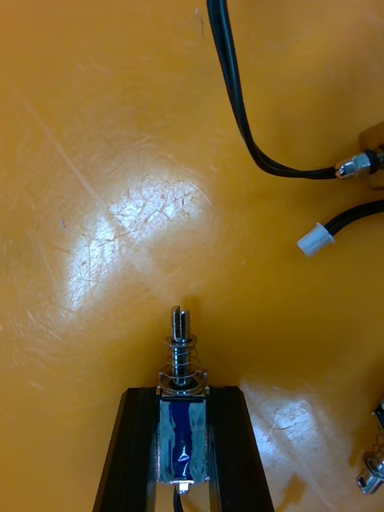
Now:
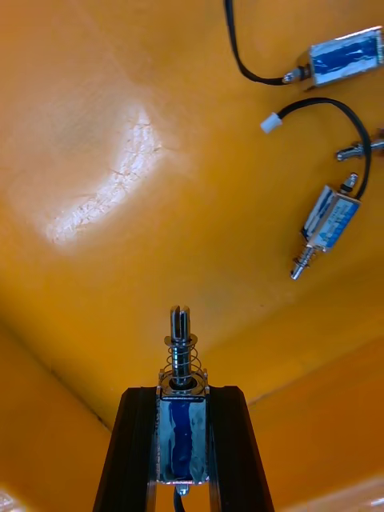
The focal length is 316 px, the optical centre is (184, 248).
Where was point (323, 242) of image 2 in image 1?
out of view
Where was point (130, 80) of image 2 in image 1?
[84, 179]
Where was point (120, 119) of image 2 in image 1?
[71, 236]
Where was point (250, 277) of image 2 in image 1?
[288, 476]
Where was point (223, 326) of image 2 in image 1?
out of view
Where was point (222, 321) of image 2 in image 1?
out of view
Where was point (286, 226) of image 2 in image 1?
[346, 402]
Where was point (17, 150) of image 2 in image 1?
out of view
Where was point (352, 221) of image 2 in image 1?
out of view
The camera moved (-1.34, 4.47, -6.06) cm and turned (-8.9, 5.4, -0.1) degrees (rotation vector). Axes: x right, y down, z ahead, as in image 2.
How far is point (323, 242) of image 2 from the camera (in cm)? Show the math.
Same point in image 1: out of view, so can't triangulate
Estimated depth ~ 15.7 cm
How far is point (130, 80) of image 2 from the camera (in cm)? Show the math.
Same point in image 1: (84, 179)
Lens distortion: small
Without the rotation = (84, 179) rotated by (8.9, -5.4, 0.1) degrees = (44, 121)
Shift in x = 44 - 130 = -86 px
Pixels from centre = 44 - 184 = -140 px
Depth = (focal length * move right - pixels from centre * move ahead) / shift = (316 * (-1.34) - (-140) * (-6.06)) / (-86) = (-423.44 - 848.4) / (-86) = -1271.84 / (-86) = 14.8 cm
